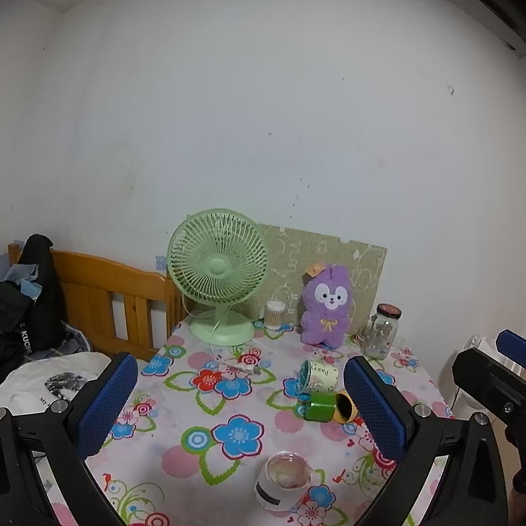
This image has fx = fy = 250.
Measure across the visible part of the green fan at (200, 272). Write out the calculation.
Actual size ≈ 20.5 cm
Edge pixels: (167, 266), (259, 284)
Size in the image = sqrt((259 - 167)^2 + (284 - 266)^2) = 94 px
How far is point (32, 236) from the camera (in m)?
0.716
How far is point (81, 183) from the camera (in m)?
0.702
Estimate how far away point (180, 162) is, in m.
0.646
